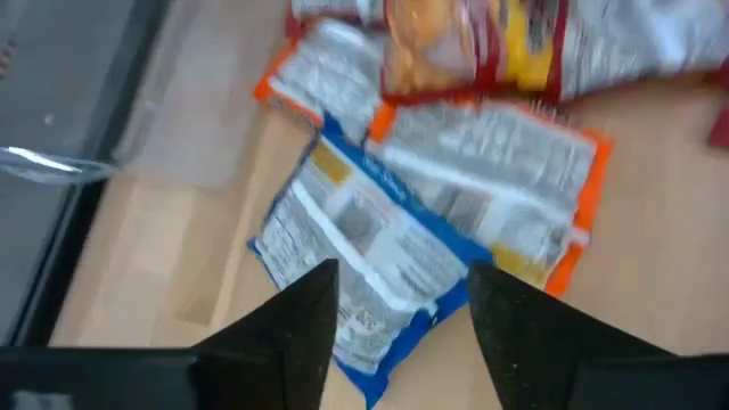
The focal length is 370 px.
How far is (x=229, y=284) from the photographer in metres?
0.279

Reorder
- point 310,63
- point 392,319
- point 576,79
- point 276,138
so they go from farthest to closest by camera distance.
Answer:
point 276,138 > point 310,63 > point 576,79 > point 392,319

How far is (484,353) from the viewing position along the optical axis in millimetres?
93

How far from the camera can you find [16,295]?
0.302m

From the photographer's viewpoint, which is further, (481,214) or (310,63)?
(310,63)

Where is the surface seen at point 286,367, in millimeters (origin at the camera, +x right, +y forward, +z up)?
(-13, 61, -26)

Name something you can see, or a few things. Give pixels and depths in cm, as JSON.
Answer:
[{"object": "blue-and-white packet", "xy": [362, 276], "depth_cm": 20.9}]

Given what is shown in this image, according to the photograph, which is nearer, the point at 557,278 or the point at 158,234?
the point at 557,278

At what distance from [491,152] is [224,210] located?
20.6 centimetres

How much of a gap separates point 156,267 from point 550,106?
31.8cm

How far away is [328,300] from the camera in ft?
0.287

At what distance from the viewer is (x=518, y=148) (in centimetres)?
22.0

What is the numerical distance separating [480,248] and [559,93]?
12.1cm

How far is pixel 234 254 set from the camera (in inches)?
11.18

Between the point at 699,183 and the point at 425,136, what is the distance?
0.166 m

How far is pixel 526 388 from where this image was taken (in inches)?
2.86

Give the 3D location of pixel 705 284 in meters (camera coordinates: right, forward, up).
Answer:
(0.190, 0.206, -0.043)

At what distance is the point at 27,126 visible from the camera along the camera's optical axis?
269 mm
